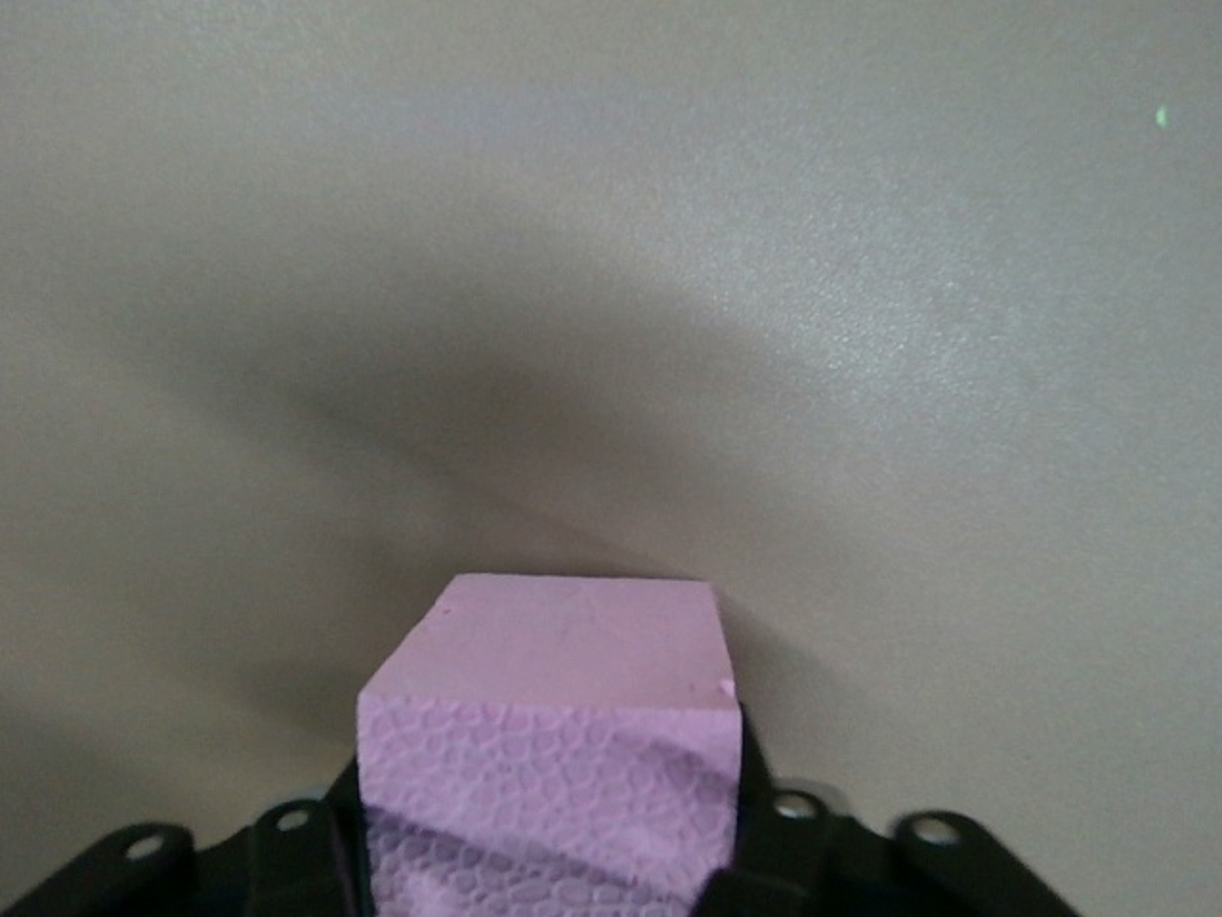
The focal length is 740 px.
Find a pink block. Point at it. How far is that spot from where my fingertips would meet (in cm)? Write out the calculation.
Where the fingertips would meet: pixel (566, 730), depth: about 16.4 cm
Pink block: pixel (548, 734), depth: about 11.1 cm
Ahead = object depth - fingertip depth = 11.1 - 16.4 = -5.3 cm
Right of the fingertips: about 0.1 cm
Down from the fingertips: about -1.9 cm
Total distance = sqrt(ahead^2 + right^2 + down^2) = sqrt((-5.3)^2 + 0.1^2 + (-1.9)^2) = 5.6 cm
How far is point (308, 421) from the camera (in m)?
0.165
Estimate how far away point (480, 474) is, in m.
0.165
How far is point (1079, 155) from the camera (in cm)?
14.5
